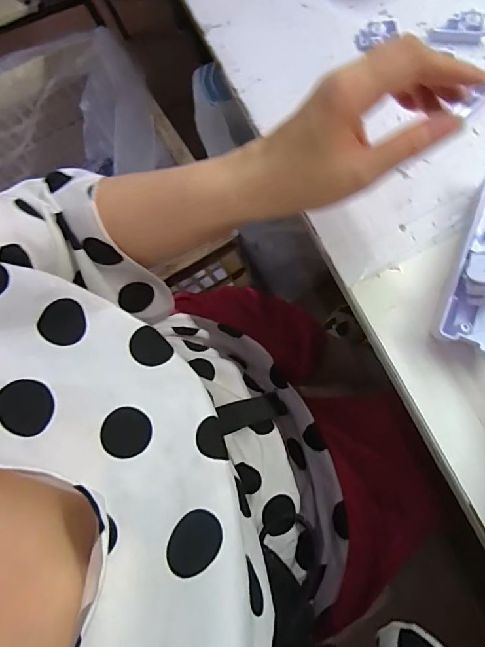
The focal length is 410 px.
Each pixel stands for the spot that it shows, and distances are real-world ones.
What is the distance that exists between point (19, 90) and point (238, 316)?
2.649 ft

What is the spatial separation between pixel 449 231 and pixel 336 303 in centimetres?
72.6

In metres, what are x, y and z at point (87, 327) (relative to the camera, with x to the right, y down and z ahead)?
(-0.101, -0.001, 0.298)

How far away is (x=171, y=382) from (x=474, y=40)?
1.304 ft

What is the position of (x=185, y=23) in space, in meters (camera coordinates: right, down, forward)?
(-0.198, -1.070, 1.361)

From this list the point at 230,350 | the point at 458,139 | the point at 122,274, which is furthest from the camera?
the point at 230,350

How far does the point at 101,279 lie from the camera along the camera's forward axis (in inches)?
14.54

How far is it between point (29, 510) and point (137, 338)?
12.1 centimetres

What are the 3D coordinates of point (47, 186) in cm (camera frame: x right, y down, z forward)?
(-15.4, -11.4, 34.6)

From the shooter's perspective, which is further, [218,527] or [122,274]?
[122,274]

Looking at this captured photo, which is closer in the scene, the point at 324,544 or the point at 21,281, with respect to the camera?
the point at 21,281

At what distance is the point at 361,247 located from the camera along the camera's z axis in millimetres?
299

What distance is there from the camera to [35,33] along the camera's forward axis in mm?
1034

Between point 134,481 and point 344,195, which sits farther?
point 134,481

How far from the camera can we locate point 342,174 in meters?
0.21

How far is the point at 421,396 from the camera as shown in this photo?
27.3cm

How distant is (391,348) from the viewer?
280 millimetres

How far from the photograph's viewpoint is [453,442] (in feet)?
0.85

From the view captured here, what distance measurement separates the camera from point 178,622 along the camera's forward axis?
0.23 m

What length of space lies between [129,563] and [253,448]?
6.00 inches

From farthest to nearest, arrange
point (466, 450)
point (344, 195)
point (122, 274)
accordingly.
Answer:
1. point (122, 274)
2. point (466, 450)
3. point (344, 195)

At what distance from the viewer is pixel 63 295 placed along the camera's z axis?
286mm

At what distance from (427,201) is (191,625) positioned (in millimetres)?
301
